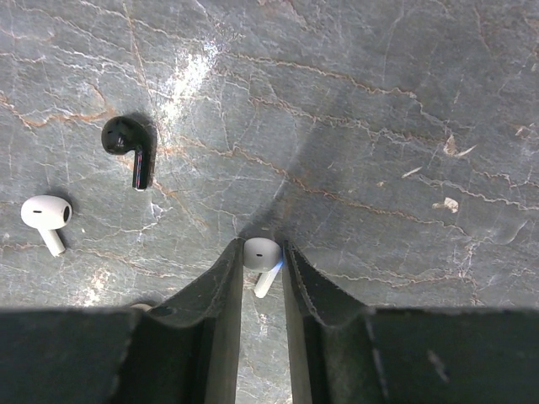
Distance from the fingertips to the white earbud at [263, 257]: 0.4 cm.
